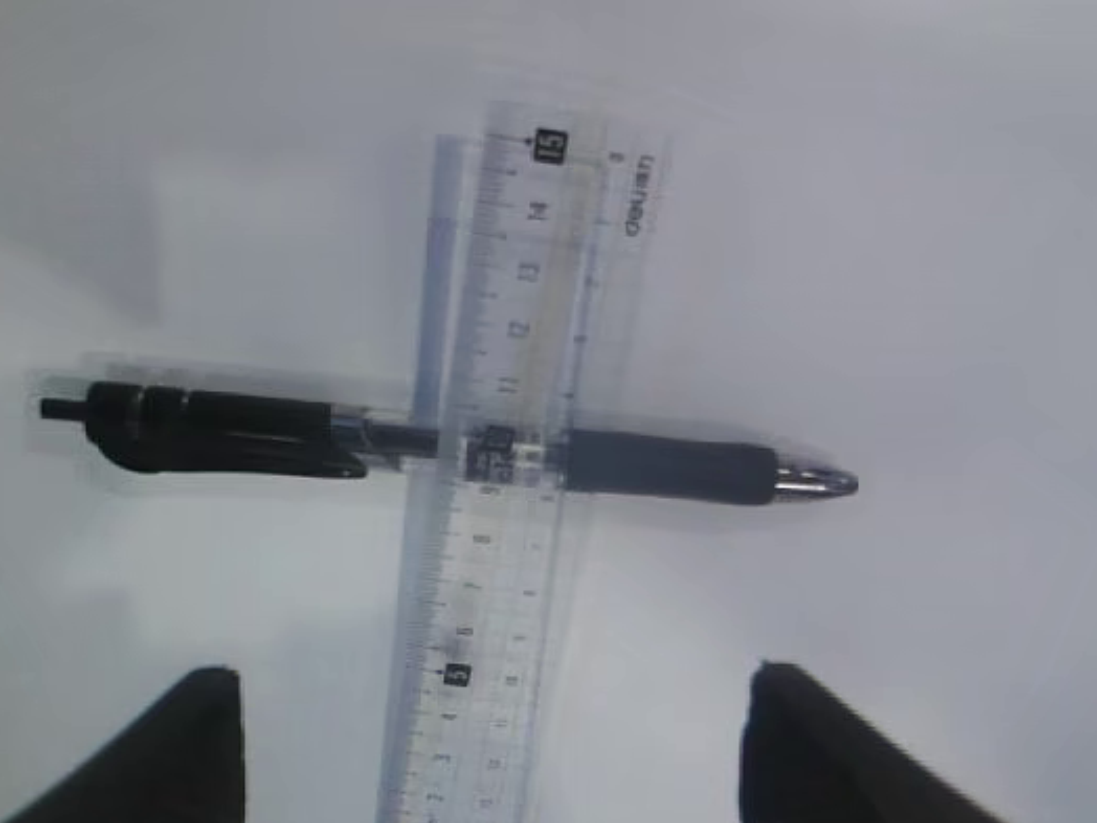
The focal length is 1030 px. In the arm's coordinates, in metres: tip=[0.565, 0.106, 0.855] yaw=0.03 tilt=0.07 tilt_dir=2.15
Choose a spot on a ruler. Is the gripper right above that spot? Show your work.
Ruler: at (505, 526)
Where the gripper would land: (503, 518)
Error right in the image ≈ 0.000 m
Error up in the image ≈ -0.001 m
Image right, in the arm's axes = (cos(yaw), sin(yaw)) = (cos(0.03), sin(0.03)) = (1.000, 0.030)
Image up, in the arm's axes = (-sin(yaw), cos(yaw)) = (-0.030, 1.000)
Move = error right × image right + error up × image up = 0.000 × (1.000, 0.030) + (-0.001) × (-0.030, 1.000) = (0.000, -0.001) m
Target = tip + move = (0.565, 0.106) + (0.000, -0.001) = (0.565, 0.105) m
Length of the move = √(0.000² + (-0.001)²) = 0.001 m
Lined up (within 0.02 m)? 0.001 < 0.02, so yes
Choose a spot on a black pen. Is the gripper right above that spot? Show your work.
Black pen: at (434, 445)
Where the gripper would land: (503, 518)
Error right in the image ≈ -0.013 m
Error up in the image ≈ 0.015 m
Image right, in the arm's axes = (cos(yaw), sin(yaw)) = (cos(0.03), sin(0.03)) = (1.000, 0.030)
Image up, in the arm's axes = (-sin(yaw), cos(yaw)) = (-0.030, 1.000)
Move = error right × image right + error up × image up = -0.013 × (1.000, 0.030) + 0.015 × (-0.030, 1.000) = (-0.013, 0.015) m
Target = tip + move = (0.565, 0.106) + (-0.013, 0.015) = (0.552, 0.121) m
Length of the move = √((-0.013)² + 0.015²) = 0.01985 m
Lined up (within 0.02 m)? 0.01985 < 0.02, so yes
